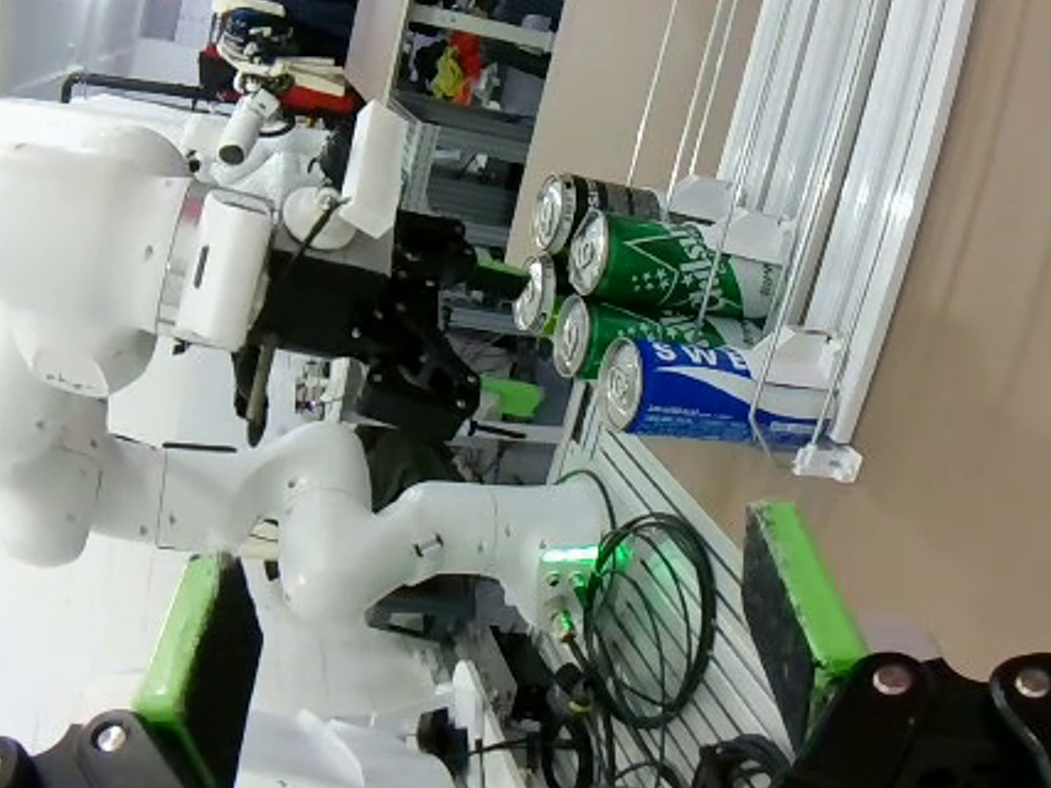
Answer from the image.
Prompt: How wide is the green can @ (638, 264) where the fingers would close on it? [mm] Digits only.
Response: 55

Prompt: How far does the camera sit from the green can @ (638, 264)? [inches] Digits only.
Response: 20.9

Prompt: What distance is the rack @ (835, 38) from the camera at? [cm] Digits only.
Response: 55.3

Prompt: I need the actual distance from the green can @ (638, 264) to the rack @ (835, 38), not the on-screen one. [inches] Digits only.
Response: 8.0

